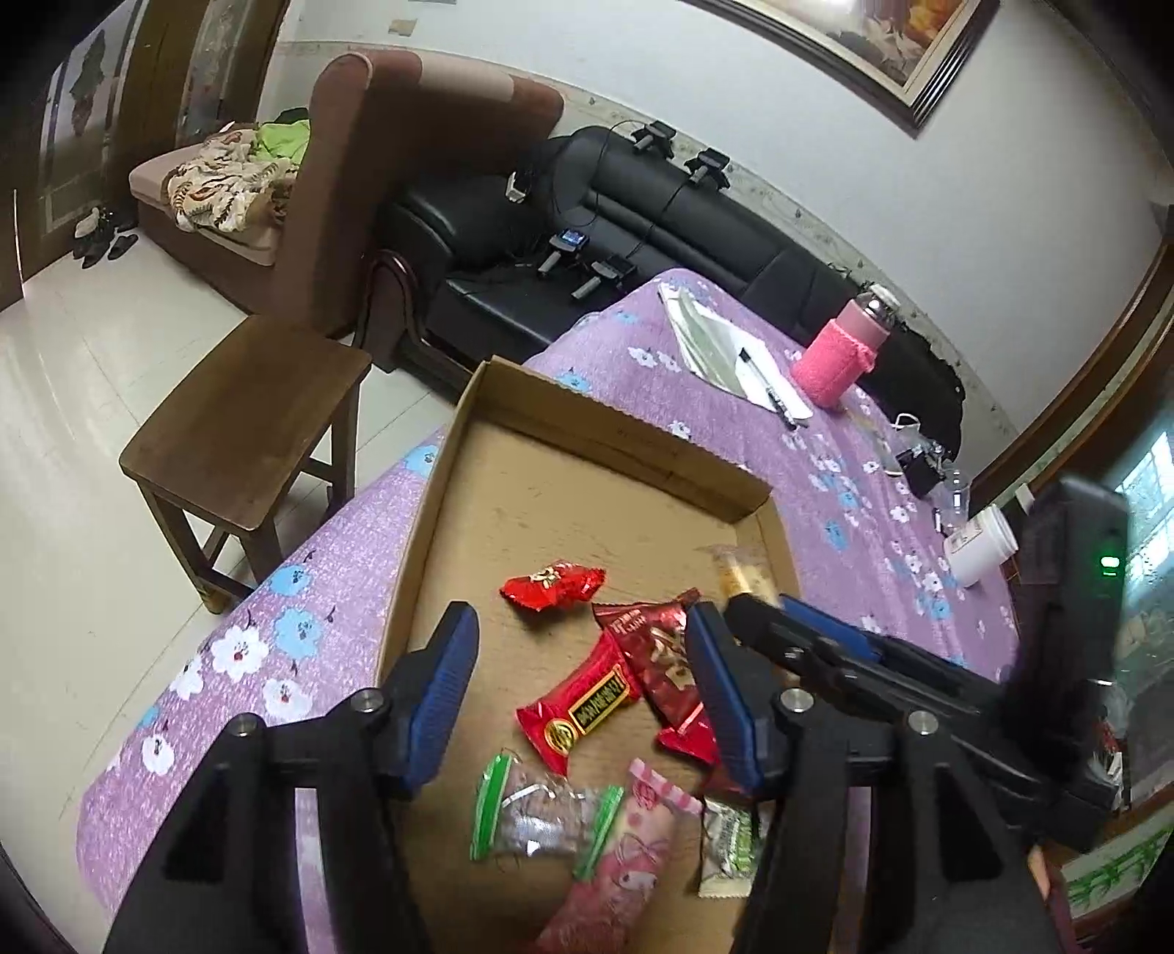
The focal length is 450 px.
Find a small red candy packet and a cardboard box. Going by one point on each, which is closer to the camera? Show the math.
Small red candy packet: pixel (560, 584), depth ≈ 17.9 cm
Cardboard box: pixel (540, 475), depth ≈ 23.5 cm
Depths: 17.9 < 23.5
Closer: small red candy packet
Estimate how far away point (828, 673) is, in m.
0.112
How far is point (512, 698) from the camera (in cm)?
16.0
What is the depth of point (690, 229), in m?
1.224
